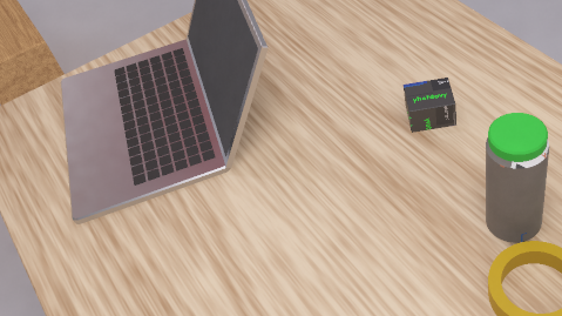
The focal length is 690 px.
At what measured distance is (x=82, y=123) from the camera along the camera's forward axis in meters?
1.053

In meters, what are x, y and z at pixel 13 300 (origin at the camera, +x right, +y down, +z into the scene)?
(-0.624, 0.334, 1.725)

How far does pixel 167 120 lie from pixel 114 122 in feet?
0.266

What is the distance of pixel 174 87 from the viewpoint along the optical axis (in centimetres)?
106.6

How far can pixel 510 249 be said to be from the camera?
0.733m

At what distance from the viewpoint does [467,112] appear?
3.015ft

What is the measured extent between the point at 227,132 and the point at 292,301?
0.847ft

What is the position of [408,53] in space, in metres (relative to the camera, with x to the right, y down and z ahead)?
(0.193, -0.158, 1.027)

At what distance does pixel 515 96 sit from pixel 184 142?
18.15 inches

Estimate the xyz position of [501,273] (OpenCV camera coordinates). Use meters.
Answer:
(0.235, 0.123, 0.717)

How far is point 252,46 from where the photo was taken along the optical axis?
84.4 cm

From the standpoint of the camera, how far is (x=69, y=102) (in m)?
1.094

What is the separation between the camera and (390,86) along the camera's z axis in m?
0.987

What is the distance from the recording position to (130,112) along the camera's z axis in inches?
41.24

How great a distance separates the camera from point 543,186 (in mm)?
705
